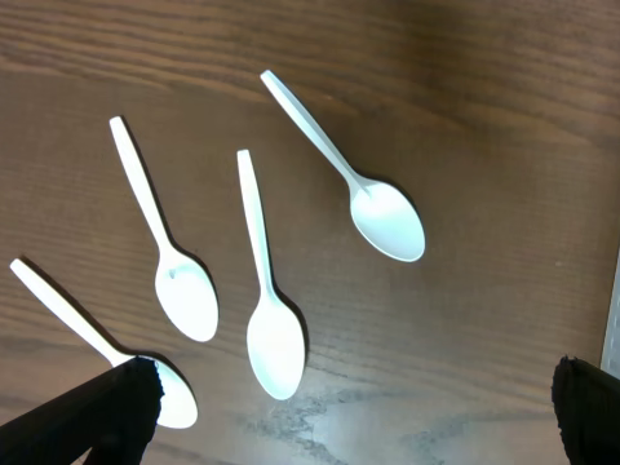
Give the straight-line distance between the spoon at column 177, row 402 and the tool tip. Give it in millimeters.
236 millimeters.
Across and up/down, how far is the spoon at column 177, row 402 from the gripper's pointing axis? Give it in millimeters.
Left by 118 millimeters / down by 155 millimeters.
